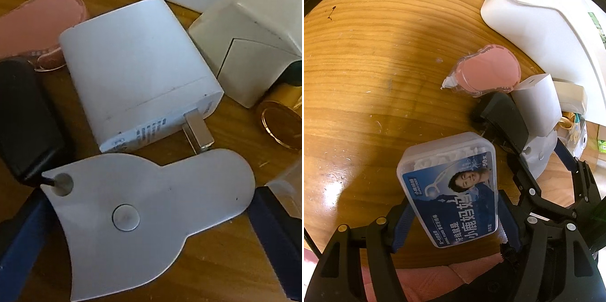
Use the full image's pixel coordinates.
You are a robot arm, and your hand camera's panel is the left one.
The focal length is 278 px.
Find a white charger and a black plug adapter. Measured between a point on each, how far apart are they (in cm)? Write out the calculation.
White charger: pixel (136, 73), depth ≈ 10.4 cm
Black plug adapter: pixel (15, 113), depth ≈ 10.4 cm
Offset in the image plane ≈ 5.3 cm
Depth offset = 10.4 − 10.4 = 0.0 cm
Distance = √(offset in the image plane² + depth offset²) = √(5.3² + 0.0²) = 5.3 cm
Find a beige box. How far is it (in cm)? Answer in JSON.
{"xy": [262, 37], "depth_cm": 8.9}
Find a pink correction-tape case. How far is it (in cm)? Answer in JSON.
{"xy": [33, 27], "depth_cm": 13.0}
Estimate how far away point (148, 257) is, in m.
0.089
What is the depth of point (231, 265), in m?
0.106
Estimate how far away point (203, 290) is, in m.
0.102
